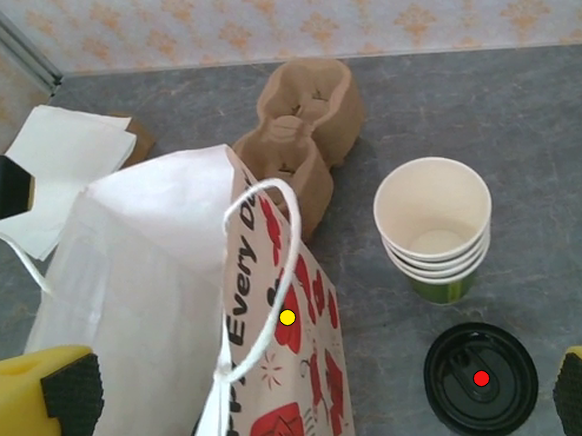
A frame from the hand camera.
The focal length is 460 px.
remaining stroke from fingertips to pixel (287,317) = 17.3 centimeters
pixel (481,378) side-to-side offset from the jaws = right 13.2 centimeters
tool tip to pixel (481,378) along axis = 21.4 centimeters
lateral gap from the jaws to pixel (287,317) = left 2.6 centimeters
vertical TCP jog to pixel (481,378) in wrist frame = down 24.0 centimeters
